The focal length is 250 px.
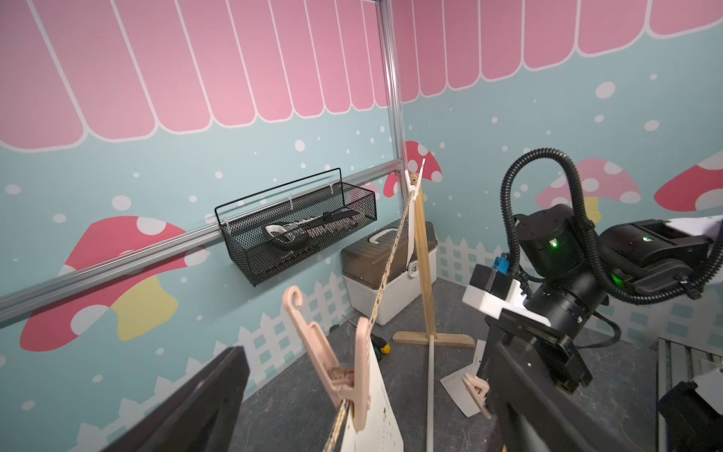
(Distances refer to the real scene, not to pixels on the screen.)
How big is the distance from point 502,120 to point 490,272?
0.578 m

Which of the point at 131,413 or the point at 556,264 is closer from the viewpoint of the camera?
the point at 556,264

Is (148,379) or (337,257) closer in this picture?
(148,379)

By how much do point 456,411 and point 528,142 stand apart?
636 mm

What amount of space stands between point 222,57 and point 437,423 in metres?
0.888

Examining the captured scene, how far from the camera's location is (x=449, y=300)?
0.865 metres

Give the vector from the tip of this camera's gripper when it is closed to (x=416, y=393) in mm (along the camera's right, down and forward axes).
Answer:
(120, 329, 494)

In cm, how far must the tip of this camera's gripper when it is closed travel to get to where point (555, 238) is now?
27.0

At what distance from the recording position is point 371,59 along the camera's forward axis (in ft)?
2.827

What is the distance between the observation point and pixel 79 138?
44.3 centimetres

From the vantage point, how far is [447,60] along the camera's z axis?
0.753 meters

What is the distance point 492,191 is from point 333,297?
609 millimetres

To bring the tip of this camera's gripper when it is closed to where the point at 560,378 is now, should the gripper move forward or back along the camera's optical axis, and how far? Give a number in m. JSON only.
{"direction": "forward", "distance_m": 0.173}

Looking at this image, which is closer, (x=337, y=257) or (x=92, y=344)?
(x=92, y=344)

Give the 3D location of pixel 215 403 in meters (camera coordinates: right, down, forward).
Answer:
(-0.047, 0.054, 0.078)

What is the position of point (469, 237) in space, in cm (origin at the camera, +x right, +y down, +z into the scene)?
(36.9, 5.9, 89.0)

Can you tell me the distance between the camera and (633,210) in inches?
22.28

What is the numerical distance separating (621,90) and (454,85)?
37.7 cm

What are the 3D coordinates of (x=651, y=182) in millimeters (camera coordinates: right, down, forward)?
(606, -73, 533)

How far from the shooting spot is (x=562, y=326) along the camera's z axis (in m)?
0.263

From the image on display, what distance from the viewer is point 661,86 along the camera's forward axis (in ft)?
1.589

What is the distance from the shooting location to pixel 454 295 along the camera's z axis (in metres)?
0.881

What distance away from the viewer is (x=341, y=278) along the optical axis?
2.917 ft

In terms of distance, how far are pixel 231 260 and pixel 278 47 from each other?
523mm

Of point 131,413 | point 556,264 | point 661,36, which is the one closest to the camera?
point 556,264

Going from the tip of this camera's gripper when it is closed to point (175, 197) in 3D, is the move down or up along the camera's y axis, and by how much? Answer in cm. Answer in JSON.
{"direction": "up", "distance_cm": 9.5}

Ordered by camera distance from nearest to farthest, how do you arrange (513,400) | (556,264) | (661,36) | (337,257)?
(513,400) < (556,264) < (661,36) < (337,257)
